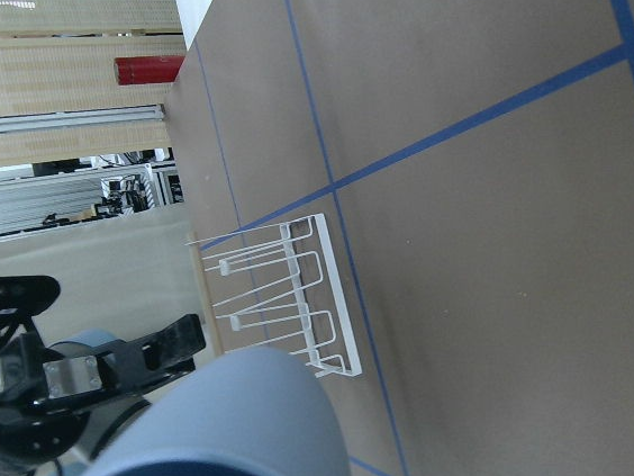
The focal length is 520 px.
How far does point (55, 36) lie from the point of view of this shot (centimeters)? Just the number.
142.8
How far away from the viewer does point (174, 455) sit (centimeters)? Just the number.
11.3
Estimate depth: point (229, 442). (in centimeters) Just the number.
11.6
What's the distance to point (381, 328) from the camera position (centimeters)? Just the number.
64.5
